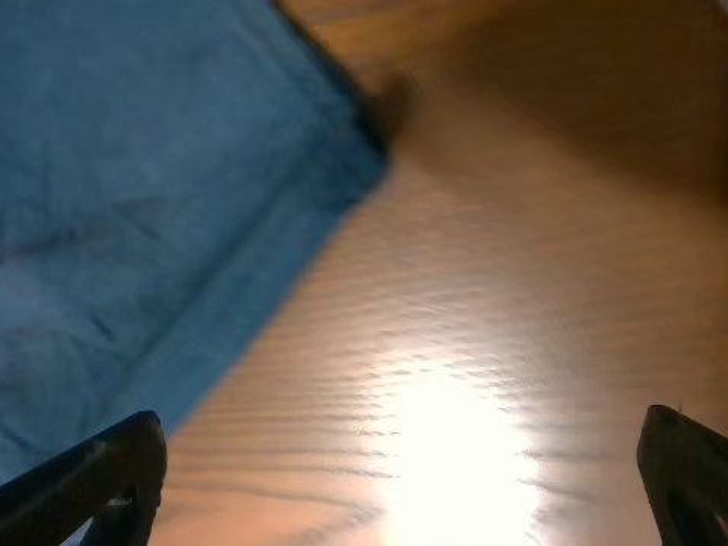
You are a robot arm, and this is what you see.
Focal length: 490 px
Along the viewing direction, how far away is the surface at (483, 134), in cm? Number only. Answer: 17.0
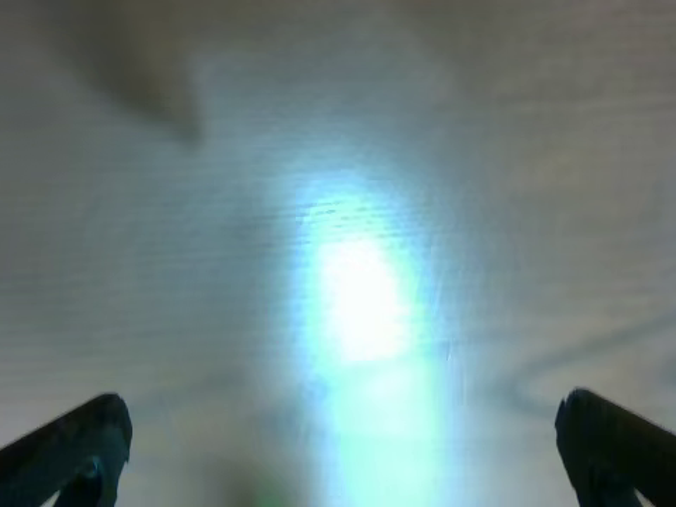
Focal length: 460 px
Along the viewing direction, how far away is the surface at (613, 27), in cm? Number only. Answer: 14.1
